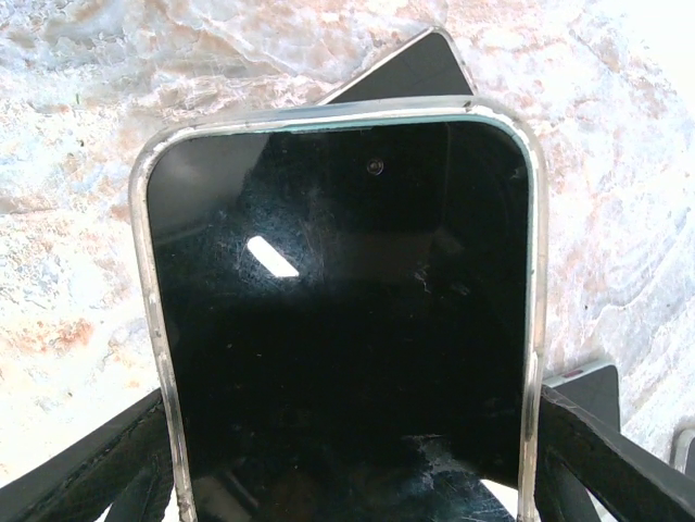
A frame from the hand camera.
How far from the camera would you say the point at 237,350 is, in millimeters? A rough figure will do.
85 millimeters
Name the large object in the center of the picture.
A smartphone in a clear case
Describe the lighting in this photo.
The lighting is bright, washing out parts of the pale surface and leaving a white reflection on the glossy black screen.
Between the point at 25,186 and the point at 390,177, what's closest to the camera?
The point at 390,177
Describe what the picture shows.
A black-screened phone in a clear case is held between dark gripper fingers above a pale marbled surface, with other dark, flat devices lying partly in view behind it.
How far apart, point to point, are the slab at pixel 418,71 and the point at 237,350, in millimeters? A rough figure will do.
217 millimeters
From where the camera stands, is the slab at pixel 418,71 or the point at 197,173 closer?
The point at 197,173
